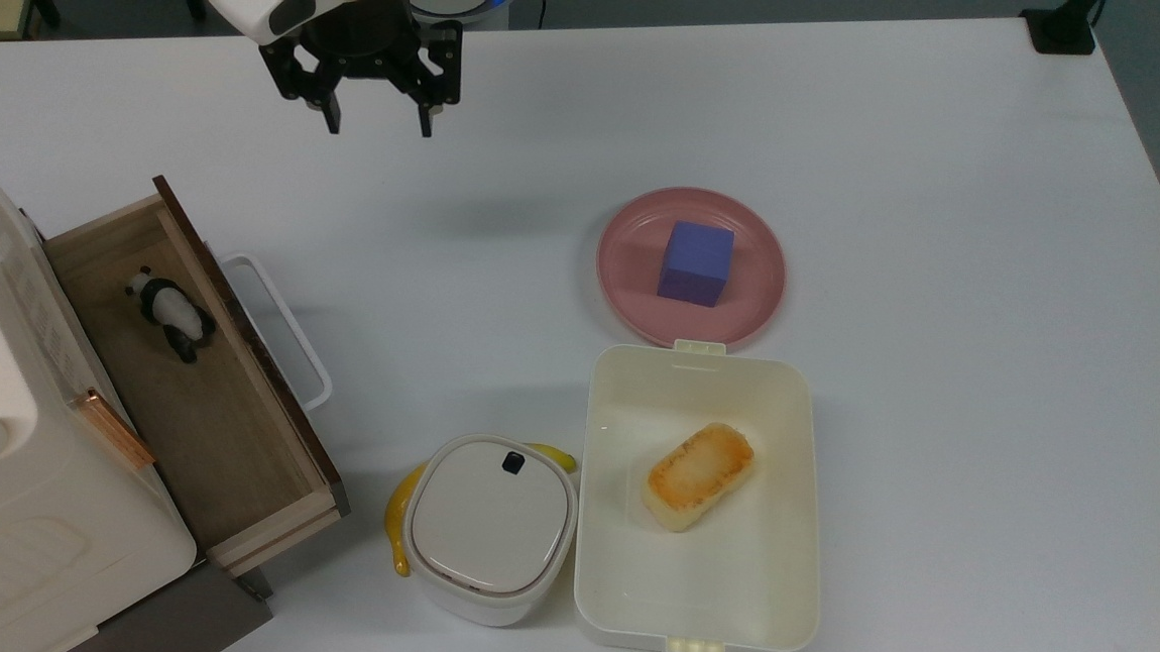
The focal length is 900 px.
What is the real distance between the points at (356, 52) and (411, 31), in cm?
4.6
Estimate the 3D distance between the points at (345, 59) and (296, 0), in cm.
10.8
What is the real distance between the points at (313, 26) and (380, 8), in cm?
4.7
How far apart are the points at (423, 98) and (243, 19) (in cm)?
18.1
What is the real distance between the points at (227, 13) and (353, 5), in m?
0.079
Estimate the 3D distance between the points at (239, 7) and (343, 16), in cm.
7.2
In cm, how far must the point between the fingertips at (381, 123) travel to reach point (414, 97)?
6.2
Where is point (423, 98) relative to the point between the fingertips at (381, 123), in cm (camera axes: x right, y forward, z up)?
3.9, -5.2, 0.5
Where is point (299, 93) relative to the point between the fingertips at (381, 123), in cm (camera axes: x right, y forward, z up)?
-5.6, -4.2, 1.2
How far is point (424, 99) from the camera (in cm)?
66.7
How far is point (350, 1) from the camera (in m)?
0.554
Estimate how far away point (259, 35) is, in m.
0.516
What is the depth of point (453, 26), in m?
0.625
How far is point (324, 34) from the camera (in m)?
0.576
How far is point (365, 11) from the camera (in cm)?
55.7
